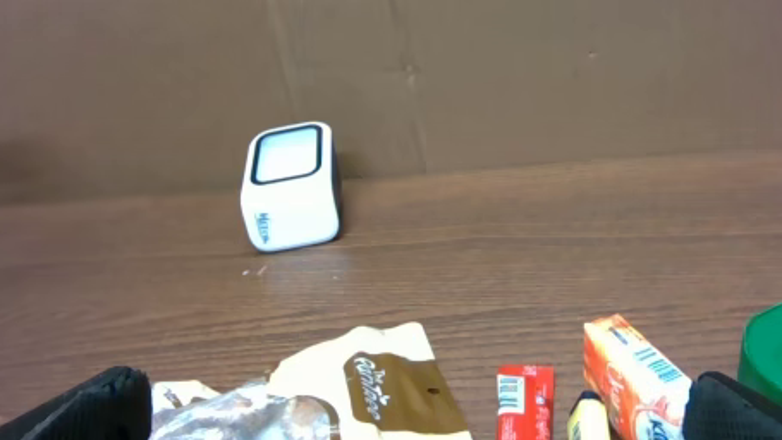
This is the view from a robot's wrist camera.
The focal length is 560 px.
### Looking at the gripper, is the yellow highlighter @ <588, 425> off to its left or its right? Reply in plain English.
Going by the photo, right.

### Left or right: where is the red stick packet @ <526, 382> relative to the jaws? Reply in plain English.
Right, I think.

### How far across, left or right, is the snack bag @ <641, 384> from the jaws? Reply in plain English.
Roughly 10.3 cm to the right for the snack bag @ <641, 384>.

### From the camera, how far is the yellow highlighter @ <588, 425>? Reply in plain English.
27.7 cm.

